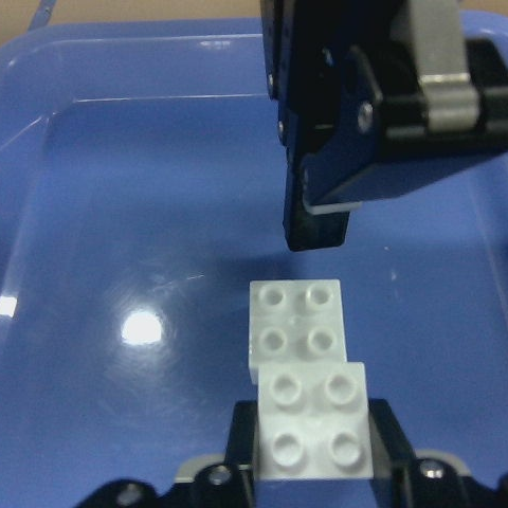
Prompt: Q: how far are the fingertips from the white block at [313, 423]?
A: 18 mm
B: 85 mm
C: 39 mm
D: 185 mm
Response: A

